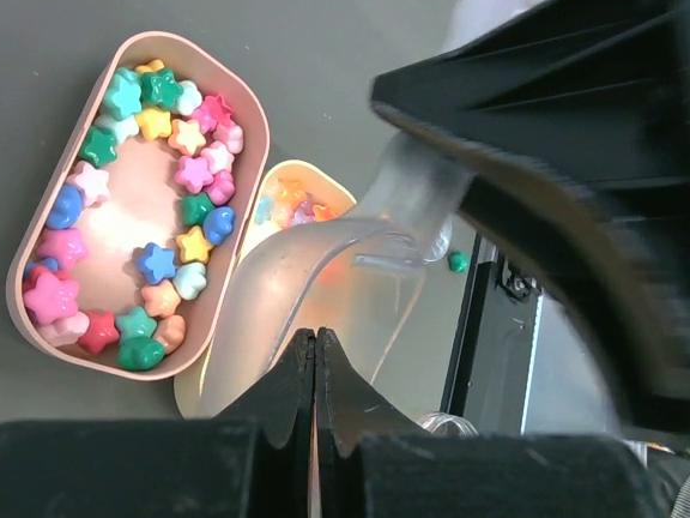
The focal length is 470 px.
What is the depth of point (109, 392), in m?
0.264
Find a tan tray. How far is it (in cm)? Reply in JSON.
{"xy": [140, 215], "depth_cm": 28.0}
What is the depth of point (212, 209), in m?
0.298
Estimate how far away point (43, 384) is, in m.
0.243
